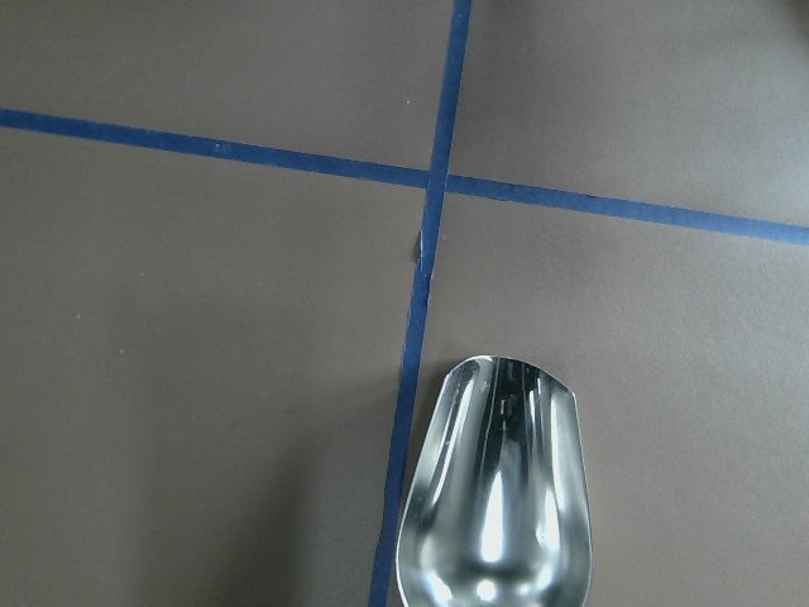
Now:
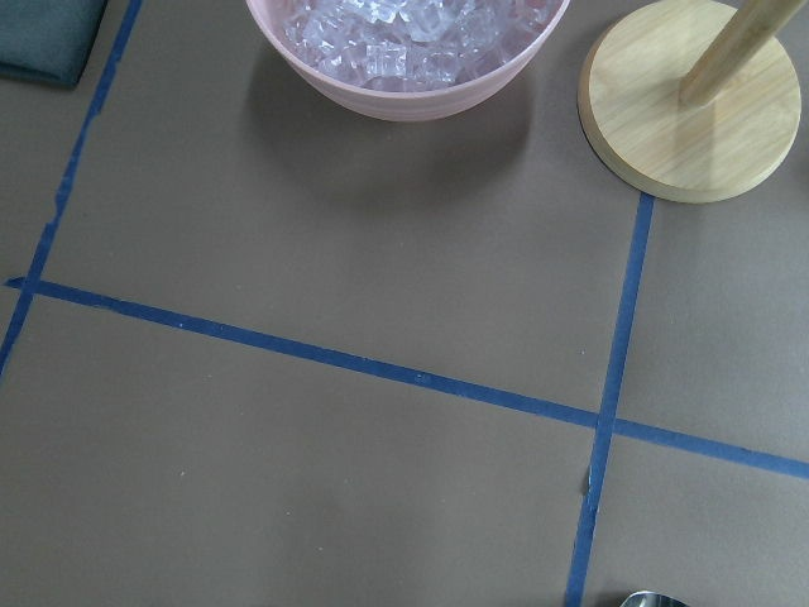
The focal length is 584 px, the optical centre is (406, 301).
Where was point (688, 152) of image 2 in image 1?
out of view
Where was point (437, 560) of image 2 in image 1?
[257, 349]
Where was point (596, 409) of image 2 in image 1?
[425, 166]
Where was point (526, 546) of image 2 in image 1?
[355, 323]
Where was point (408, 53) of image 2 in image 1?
out of view
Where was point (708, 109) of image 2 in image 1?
out of view
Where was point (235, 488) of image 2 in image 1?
[11, 295]
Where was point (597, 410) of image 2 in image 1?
[427, 167]
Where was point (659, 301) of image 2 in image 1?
[493, 36]
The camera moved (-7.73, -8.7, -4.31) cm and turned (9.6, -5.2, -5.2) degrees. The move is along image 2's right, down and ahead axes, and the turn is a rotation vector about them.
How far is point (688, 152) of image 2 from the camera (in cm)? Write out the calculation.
Same point in image 1: out of view, so can't triangulate
Depth ≈ 39.5 cm
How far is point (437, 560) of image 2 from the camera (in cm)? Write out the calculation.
Same point in image 1: (257, 349)
Lens distortion: small
Without the rotation = (257, 349) rotated by (-9.6, 5.2, 5.2) degrees = (301, 436)
Parallax in x = 301 - 437 = -136 px
Pixels from centre = 301 - 406 = -105 px
Depth = (focal length × move right - pixels from centre × move ahead) / parallax = (584 × (-7.73) - (-105) × (-4.31)) / (-136) = (-4514.32 - 452.55) / (-136) = -4966.87 / (-136) = 36.5 cm
